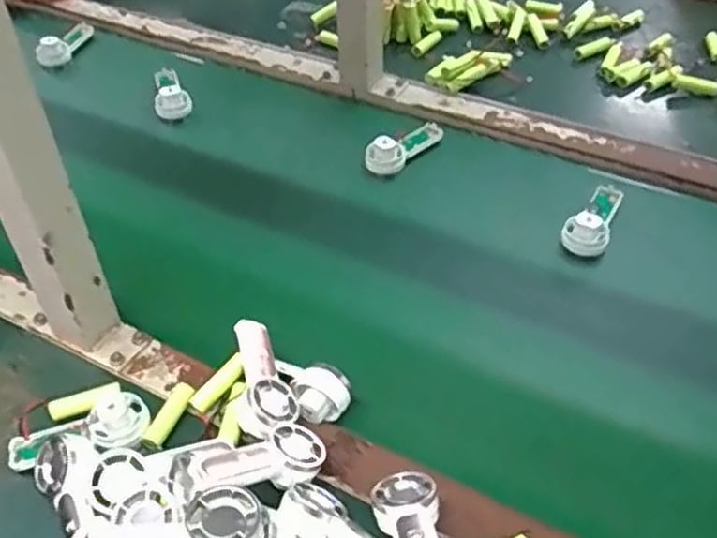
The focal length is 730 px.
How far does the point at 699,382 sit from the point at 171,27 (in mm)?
787

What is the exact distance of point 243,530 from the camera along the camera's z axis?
14.95 inches

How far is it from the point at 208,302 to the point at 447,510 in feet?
0.87

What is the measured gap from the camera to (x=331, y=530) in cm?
43.9

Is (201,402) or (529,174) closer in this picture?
(201,402)

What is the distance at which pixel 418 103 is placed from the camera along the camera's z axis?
833mm

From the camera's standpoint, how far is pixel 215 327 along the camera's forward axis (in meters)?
0.61

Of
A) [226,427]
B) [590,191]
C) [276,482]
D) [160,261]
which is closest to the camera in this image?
[276,482]

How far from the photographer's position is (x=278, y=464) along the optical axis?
46.6 centimetres

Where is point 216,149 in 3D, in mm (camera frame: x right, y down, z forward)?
(-153, -129, 795)

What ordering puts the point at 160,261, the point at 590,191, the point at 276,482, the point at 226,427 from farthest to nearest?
the point at 590,191, the point at 160,261, the point at 226,427, the point at 276,482

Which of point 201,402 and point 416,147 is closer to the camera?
point 201,402

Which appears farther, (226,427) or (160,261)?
(160,261)

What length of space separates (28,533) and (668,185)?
0.62 meters

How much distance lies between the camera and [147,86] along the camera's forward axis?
0.87 metres

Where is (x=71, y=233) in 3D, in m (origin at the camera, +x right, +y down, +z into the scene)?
(-0.203, -0.025, 0.519)

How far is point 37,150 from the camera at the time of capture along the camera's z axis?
0.47 meters

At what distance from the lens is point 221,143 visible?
31.54 inches

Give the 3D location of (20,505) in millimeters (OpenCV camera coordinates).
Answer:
(-223, 156, 485)

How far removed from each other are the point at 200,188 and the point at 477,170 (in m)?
0.28

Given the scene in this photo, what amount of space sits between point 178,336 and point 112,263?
0.09 m

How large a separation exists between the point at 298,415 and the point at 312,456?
0.138 feet

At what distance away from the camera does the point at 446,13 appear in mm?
964
